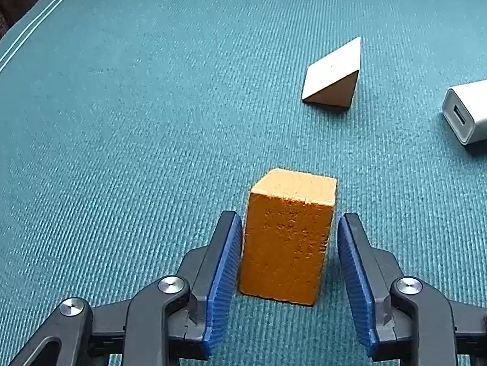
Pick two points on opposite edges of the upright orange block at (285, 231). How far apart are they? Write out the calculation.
Real span ≈ 5.2 cm
Edges: (273, 300), (297, 171)
Apparent span = √((297 − 273)² + (300 − 171)²) = 131 px
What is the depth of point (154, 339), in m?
0.06
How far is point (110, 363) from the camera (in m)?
0.10
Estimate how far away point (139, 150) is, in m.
0.17
